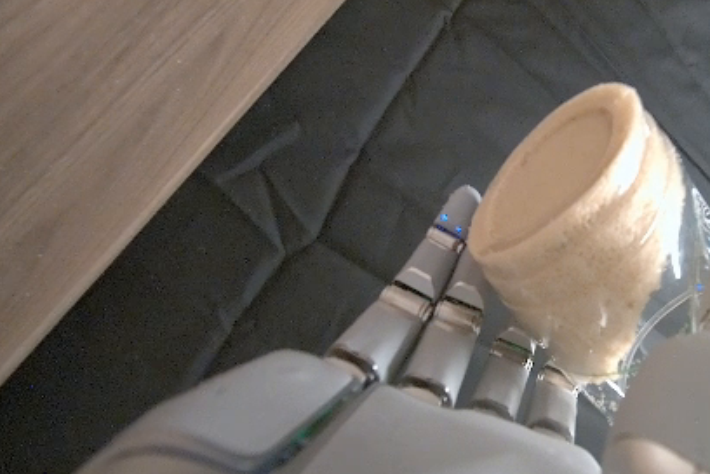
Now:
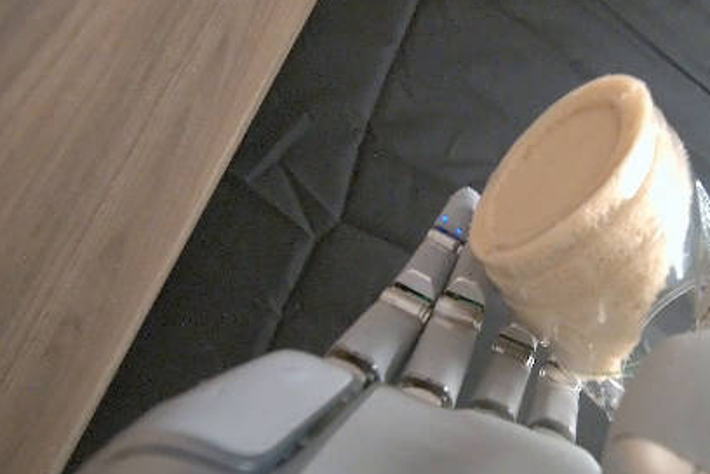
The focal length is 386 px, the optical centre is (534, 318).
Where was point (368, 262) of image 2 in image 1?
[339, 284]
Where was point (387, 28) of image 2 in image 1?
[399, 56]
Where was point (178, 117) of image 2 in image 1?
[149, 107]
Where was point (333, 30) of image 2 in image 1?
[342, 47]
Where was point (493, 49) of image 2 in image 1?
[504, 97]
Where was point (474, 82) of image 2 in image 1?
[480, 125]
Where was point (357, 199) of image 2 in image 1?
[339, 220]
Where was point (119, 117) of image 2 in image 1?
[74, 97]
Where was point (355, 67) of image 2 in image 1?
[360, 87]
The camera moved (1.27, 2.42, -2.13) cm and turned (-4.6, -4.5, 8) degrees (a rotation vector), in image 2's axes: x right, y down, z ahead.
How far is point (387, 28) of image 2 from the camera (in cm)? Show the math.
Match in image 1: (399, 56)
Lens distortion: small, but non-square pixels can throw off triangulation
Depth by eye ≈ 44.3 cm
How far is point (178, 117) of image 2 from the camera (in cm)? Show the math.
Match in image 1: (149, 107)
Lens distortion: small, but non-square pixels can throw off triangulation
Depth by eye ≈ 30.4 cm
